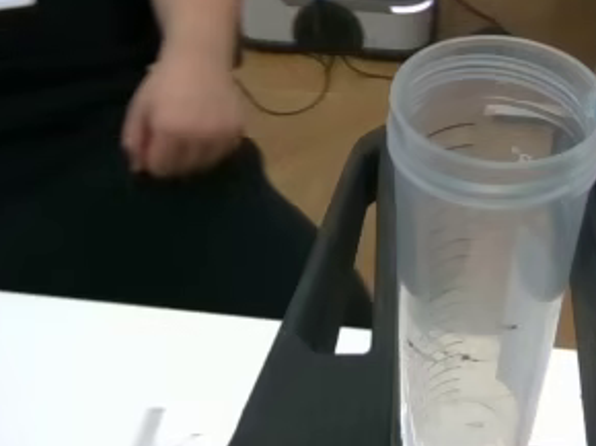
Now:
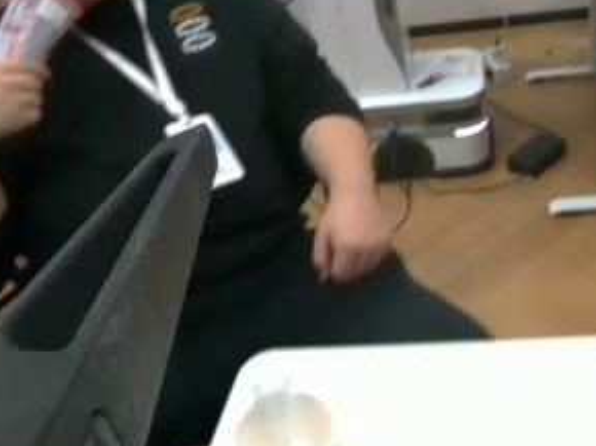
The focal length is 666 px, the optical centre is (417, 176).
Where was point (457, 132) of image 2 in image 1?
[393, 8]
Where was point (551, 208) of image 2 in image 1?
[487, 112]
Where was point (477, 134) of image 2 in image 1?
[417, 15]
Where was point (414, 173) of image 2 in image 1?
[336, 49]
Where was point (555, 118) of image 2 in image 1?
[510, 12]
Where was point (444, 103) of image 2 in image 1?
out of view
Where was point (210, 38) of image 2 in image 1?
out of view
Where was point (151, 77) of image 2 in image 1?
out of view
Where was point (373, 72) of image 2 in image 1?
out of view
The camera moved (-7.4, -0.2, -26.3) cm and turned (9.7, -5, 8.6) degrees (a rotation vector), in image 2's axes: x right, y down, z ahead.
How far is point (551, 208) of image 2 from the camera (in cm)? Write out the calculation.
Match in image 1: (487, 112)
Lens distortion: small
With the camera's turn undone = (487, 112) rotated by (-9.7, 5, -8.6) degrees = (544, 210)
Parallax in x = 544 - 551 = -7 px, too small to triangulate
Estimated depth ≈ 196.1 cm
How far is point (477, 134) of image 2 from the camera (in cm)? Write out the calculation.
Match in image 1: (417, 15)
Lens distortion: small
With the camera's turn undone = (417, 15) rotated by (-9.7, 5, -8.6) degrees = (459, 128)
Parallax in x = 459 - 477 = -18 px
Pixels from centre = 459 - 417 = 42 px
Depth = (focal length · move right - pixels from centre · move ahead) / parallax = (666 · (-7.4) - 42 · (-26.3)) / (-18) = (-4928.4 - (-1104.6)) / (-18) = -3823.8 / (-18) = 212.4 cm
